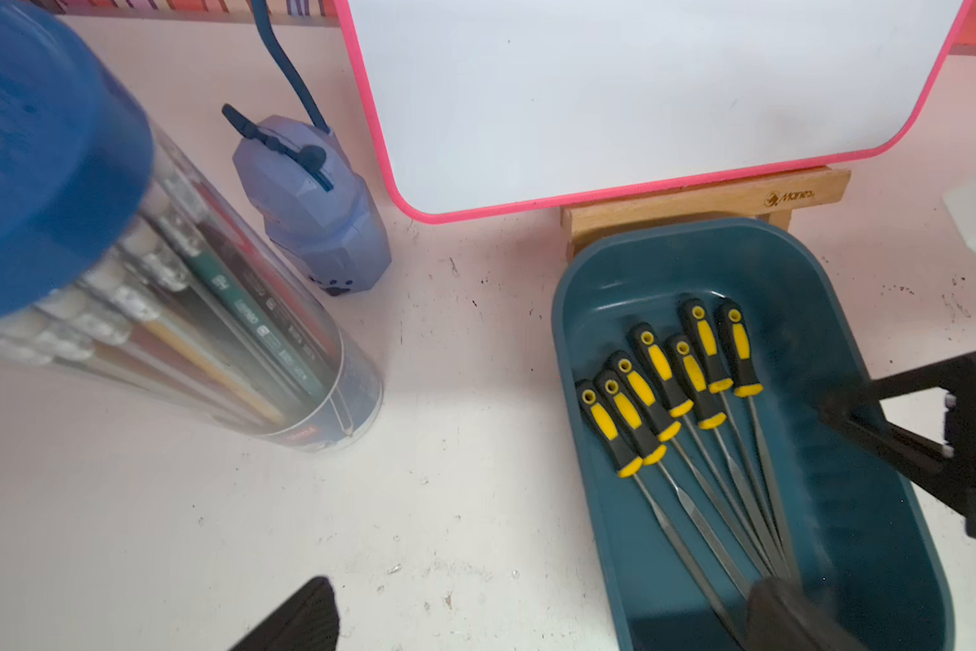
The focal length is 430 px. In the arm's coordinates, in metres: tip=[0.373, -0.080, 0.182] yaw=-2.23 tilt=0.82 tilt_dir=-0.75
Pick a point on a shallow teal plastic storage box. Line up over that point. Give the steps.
Shallow teal plastic storage box: at (870, 569)
Going straight down, the gripper lands at: (514, 554)
Gap right in the image ≈ 0.199 m
Gap up in the image ≈ -0.009 m
Image right, in the arm's axes = (cos(yaw), sin(yaw)) = (cos(-2.23), sin(-2.23)) = (-0.612, -0.790)
Image up, in the arm's axes = (-sin(yaw), cos(yaw)) = (0.790, -0.612)
Move = gap right × image right + gap up × image up = 0.199 × (-0.612, -0.790) + (-0.009) × (0.790, -0.612) = (-0.129, -0.152) m
New position = tip + move = (0.373, -0.080) + (-0.129, -0.152) = (0.244, -0.232) m
Distance to move = √((-0.129)² + (-0.152)²) = 0.199 m
Lined up before moving (within 0.02 m)? 0.199 ≥ 0.02, so no
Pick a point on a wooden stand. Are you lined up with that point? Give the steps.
Wooden stand: at (772, 195)
Going straight down, the gripper lands at: (514, 554)
Gap right in the image ≈ 0.159 m
Gap up in the image ≈ 0.199 m
Image right, in the arm's axes = (cos(yaw), sin(yaw)) = (cos(-2.23), sin(-2.23)) = (-0.612, -0.790)
Image up, in the arm's axes = (-sin(yaw), cos(yaw)) = (0.790, -0.612)
Move = gap right × image right + gap up × image up = 0.159 × (-0.612, -0.790) + 0.199 × (0.790, -0.612) = (0.060, -0.247) m
New position = tip + move = (0.373, -0.080) + (0.060, -0.247) = (0.433, -0.327) m
Distance to move = √(0.060² + (-0.247)²) = 0.254 m
Lined up (within 0.02 m)? 0.254 ≥ 0.02, so no
